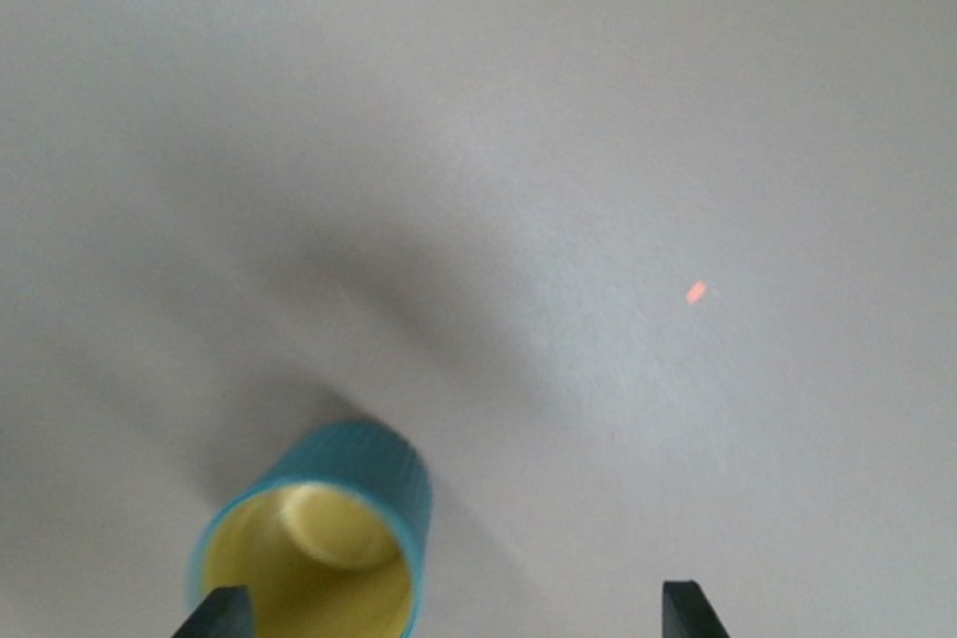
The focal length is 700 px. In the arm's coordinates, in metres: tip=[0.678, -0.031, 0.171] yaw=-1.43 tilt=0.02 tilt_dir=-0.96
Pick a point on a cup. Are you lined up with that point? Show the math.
Cup: at (325, 541)
Spot straight below the gripper: (471, 431)
Error right in the image ≈ -0.071 m
Error up in the image ≈ -0.053 m
Image right, in the arm's axes = (cos(yaw), sin(yaw)) = (cos(-1.43), sin(-1.43)) = (0.140, -0.990)
Image up, in the arm's axes = (-sin(yaw), cos(yaw)) = (0.990, 0.140)
Move = error right · image right + error up · image up = -0.071 · (0.140, -0.990) + (-0.053) · (0.990, 0.140) = (-0.062, 0.063) m
New position = tip + move = (0.678, -0.031) + (-0.062, 0.063) = (0.616, 0.032) m
Length of the move = √((-0.062)² + 0.063²) = 0.088 m
Lined up (within 0.02 m)? 0.088 ≥ 0.02, so no
